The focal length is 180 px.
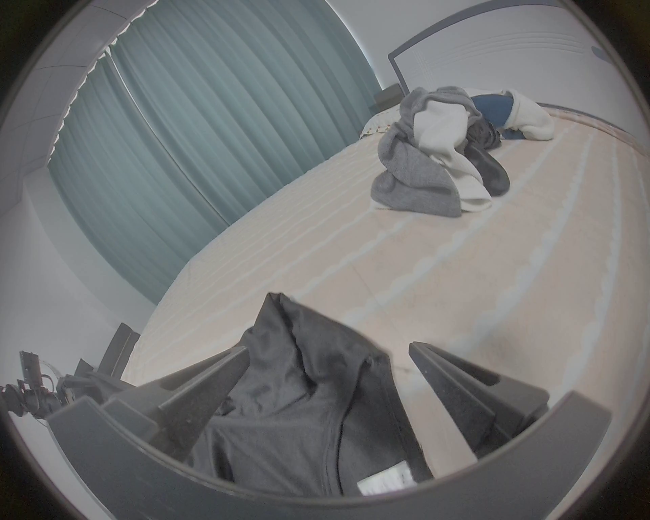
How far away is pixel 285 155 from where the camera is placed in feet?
3.979

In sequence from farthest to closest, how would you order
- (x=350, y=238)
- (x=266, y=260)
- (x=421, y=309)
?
(x=266, y=260) → (x=350, y=238) → (x=421, y=309)

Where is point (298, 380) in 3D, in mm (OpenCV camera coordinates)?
(-21, 99, 126)

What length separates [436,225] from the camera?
18.2 cm

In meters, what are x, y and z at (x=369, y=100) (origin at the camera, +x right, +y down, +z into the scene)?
(0.370, -1.308, 1.101)

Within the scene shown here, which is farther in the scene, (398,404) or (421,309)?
(421,309)

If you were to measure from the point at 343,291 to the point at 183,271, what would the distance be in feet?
4.191

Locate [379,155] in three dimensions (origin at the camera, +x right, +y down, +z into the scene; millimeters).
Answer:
(90, -169, 253)

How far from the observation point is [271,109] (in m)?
1.004

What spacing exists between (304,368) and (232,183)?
1.501 m

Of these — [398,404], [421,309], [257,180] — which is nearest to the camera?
[398,404]

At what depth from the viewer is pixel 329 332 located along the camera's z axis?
146 mm

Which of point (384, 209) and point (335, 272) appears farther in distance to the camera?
point (384, 209)

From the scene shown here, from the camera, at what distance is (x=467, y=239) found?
147 mm

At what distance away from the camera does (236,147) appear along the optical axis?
1104 mm

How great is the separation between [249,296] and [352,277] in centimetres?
18.9

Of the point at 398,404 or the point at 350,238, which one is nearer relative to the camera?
the point at 398,404

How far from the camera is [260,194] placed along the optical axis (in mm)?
1345

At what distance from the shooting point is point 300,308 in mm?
184

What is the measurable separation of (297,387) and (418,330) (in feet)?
0.348

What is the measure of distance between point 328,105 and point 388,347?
5.146 feet

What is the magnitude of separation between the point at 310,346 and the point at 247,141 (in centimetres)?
146.6

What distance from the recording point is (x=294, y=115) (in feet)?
3.490
